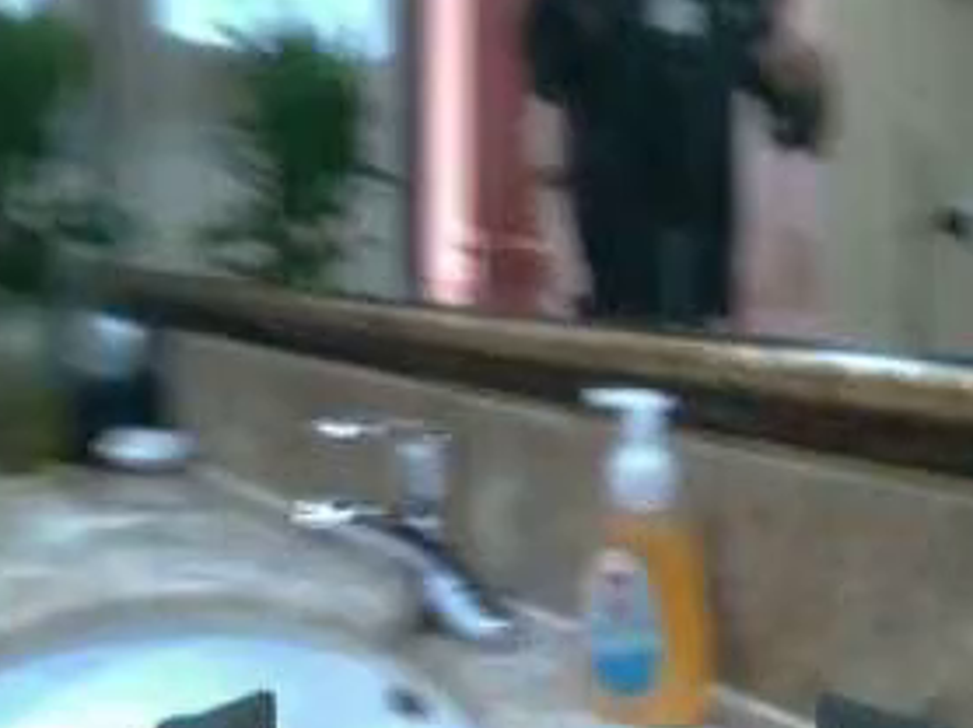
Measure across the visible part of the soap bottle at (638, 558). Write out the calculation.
Actual size ≈ 6.7 cm
Edge pixels: (596, 558), (701, 558)
Size in the image = 701 - 596 = 105 px
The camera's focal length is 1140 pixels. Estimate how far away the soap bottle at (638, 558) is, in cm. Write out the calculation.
Depth = focal length * actual size / size in the image = 1140 * 6.7 / 105 = 72.7 cm
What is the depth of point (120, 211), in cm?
172.6
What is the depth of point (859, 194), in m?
2.38
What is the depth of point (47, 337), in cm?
142.2
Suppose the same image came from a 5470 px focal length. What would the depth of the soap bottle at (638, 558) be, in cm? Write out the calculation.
Depth = focal length * actual size / size in the image = 5470 * 6.7 / 105 = 349.0 cm
